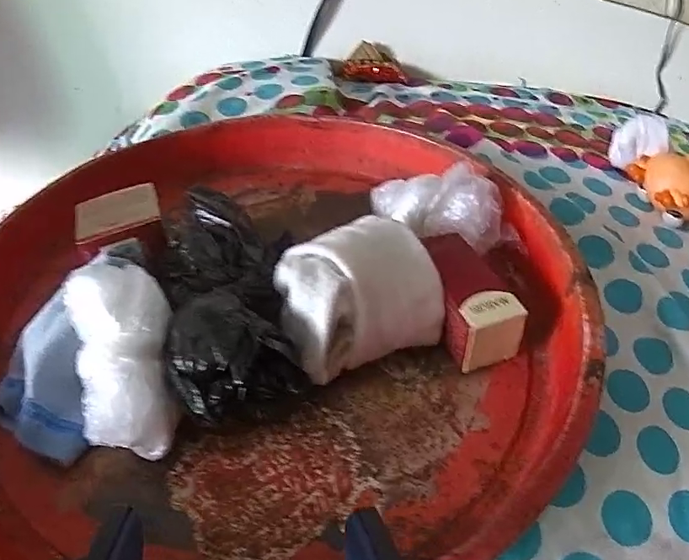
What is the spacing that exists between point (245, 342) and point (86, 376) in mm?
63

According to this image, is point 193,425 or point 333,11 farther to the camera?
point 333,11

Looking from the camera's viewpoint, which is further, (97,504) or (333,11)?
(333,11)

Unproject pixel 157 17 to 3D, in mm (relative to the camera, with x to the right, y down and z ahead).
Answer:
(-180, -292, 481)

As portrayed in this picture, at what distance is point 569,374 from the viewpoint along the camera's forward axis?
0.192 m

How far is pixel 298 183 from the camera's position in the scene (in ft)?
1.135

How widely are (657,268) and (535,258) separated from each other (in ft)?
0.354

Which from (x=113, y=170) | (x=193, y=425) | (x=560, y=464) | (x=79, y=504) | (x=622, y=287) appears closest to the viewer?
(x=560, y=464)

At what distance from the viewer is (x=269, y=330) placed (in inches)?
7.78

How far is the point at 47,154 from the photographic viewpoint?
59.4cm

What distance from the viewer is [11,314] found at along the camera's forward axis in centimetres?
25.7

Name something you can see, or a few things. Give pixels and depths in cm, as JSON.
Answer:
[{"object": "light blue cloth", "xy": [35, 386], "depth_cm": 18.4}, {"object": "beige box", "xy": [115, 210], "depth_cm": 25.0}, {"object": "white wad", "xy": [125, 361], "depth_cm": 17.8}, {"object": "crumpled black bag", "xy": [225, 320], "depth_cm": 19.3}, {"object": "rolled white towel", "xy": [359, 301], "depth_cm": 20.0}, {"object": "red box", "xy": [483, 311], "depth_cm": 21.2}]

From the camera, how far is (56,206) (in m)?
0.296

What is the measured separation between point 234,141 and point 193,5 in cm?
24.0

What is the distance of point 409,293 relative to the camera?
21.3 centimetres

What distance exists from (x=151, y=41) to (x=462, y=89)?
0.328m

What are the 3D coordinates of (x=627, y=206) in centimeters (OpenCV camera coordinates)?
(21.0, -6.2, 33.9)

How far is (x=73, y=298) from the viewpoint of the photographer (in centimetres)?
19.0
